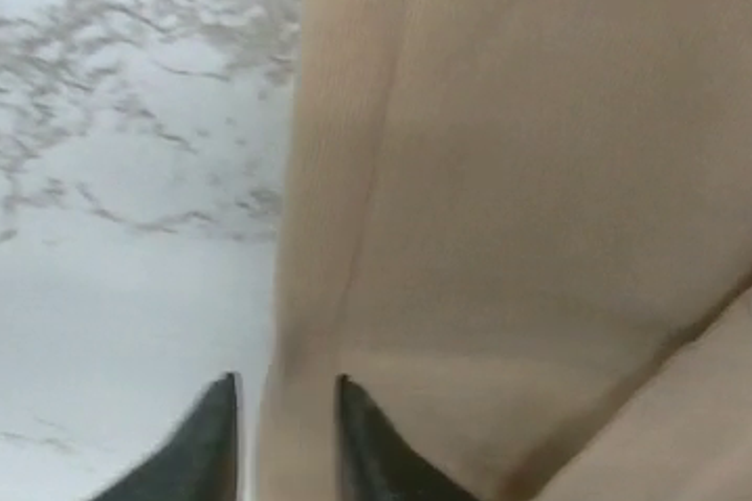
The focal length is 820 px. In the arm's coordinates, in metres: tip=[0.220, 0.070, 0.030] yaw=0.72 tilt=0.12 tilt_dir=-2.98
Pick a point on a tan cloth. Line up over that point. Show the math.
Tan cloth: at (621, 28)
Where the gripper would land: (297, 322)
Error right in the picture ≈ 0.045 m
Error up in the picture ≈ 0.065 m
Picture right, in the arm's axes = (cos(yaw), sin(yaw)) = (cos(0.72), sin(0.72)) = (0.752, 0.659)
Picture up, in the arm's axes = (-sin(yaw), cos(yaw)) = (-0.659, 0.752)
Move = error right · picture right + error up · picture up = 0.045 · (0.752, 0.659) + 0.065 · (-0.659, 0.752) = (-0.009, 0.079) m
Target = tip + move = (0.220, 0.070) + (-0.009, 0.079) = (0.211, 0.149) m
Length of the move = √((-0.009)² + 0.079²) = 0.080 m
Lined up before moving (within 0.02 m)? 0.080 ≥ 0.02, so no
